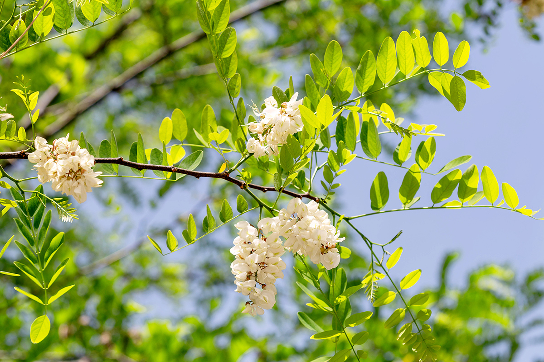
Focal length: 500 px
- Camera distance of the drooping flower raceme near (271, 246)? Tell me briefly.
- 37.3 cm, roughly.
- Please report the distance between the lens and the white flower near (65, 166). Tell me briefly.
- Roughly 35.6 cm.
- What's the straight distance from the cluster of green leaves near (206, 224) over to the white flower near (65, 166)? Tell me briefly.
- Around 12.0 cm, point to point.
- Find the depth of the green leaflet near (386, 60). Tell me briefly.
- 41.7 cm from the camera.
